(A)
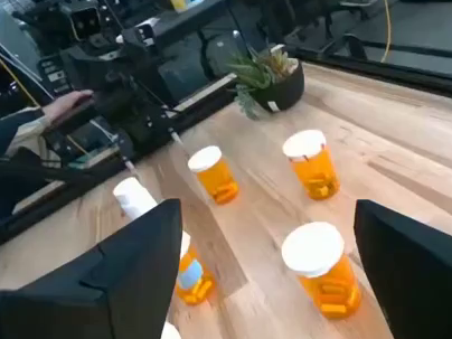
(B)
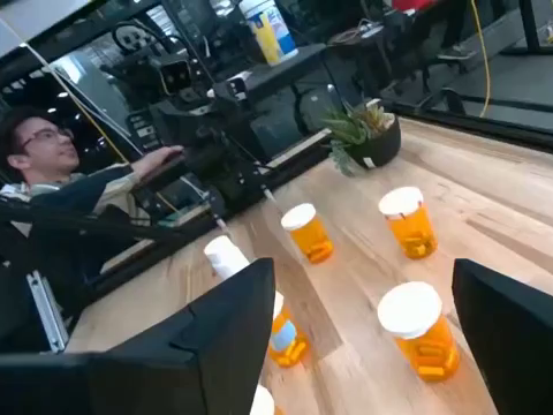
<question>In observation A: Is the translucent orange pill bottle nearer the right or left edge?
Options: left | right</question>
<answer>right</answer>
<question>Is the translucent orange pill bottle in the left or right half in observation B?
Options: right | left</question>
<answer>right</answer>
